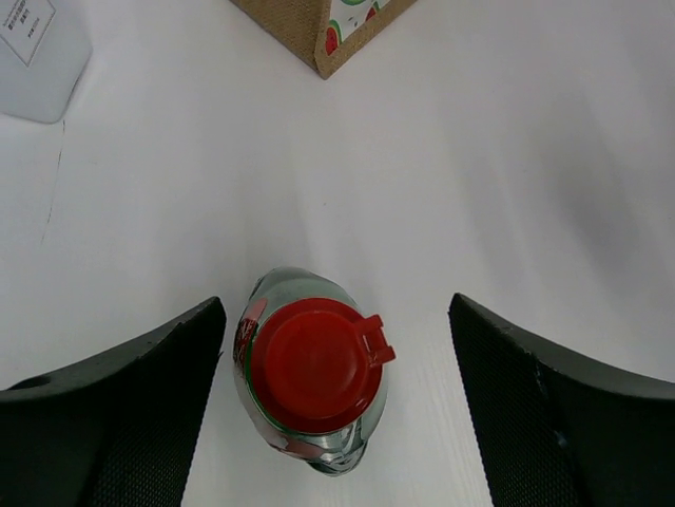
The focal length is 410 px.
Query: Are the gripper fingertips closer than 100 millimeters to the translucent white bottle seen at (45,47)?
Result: No.
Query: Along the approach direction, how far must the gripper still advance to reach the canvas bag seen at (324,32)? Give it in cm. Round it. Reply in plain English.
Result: Along where the gripper points, the separation between its tips and the canvas bag seen at (324,32) is 24 centimeters.
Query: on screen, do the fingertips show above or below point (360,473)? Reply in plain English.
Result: In the image, the fingertips are above point (360,473).
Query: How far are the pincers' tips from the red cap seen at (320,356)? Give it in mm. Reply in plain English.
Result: The red cap seen at (320,356) is located 64 millimeters from the end effector's fingertips.
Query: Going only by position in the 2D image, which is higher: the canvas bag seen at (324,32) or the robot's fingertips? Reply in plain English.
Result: In the 2D image, the canvas bag seen at (324,32) appears higher than the robot's fingertips.
